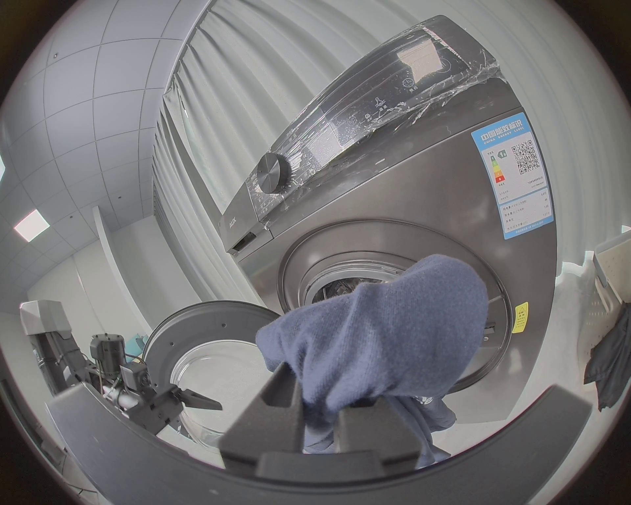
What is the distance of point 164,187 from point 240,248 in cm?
258.1

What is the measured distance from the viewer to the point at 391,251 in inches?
7.90

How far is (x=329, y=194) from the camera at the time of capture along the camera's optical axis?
0.202 m

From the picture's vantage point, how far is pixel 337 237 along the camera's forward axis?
234mm

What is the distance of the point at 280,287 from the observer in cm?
37.3

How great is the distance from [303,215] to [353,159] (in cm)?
10.3

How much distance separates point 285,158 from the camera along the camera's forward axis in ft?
0.694

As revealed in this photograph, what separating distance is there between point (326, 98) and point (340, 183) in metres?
0.102

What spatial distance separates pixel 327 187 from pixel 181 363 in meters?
0.446

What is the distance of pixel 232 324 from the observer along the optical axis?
12.93 inches

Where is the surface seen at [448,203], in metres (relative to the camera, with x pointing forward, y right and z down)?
(0.137, 0.129, -0.048)

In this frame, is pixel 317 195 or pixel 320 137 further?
pixel 317 195

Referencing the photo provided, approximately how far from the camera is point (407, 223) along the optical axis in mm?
171

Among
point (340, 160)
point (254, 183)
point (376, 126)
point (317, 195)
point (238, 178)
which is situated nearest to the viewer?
point (376, 126)

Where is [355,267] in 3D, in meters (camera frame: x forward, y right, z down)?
(0.242, 0.057, 0.021)

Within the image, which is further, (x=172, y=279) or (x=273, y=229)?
(x=172, y=279)

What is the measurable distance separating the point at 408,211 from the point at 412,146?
0.065 meters

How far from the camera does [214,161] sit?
1.058 meters

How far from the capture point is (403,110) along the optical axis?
0.113 m

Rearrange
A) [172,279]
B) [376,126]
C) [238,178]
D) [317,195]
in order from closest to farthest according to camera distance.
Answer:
[376,126], [317,195], [238,178], [172,279]

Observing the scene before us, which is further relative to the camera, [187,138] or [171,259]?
[171,259]

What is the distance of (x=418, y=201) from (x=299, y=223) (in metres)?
0.160

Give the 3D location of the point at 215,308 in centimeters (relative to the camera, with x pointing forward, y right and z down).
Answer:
(32.1, -21.4, 12.0)
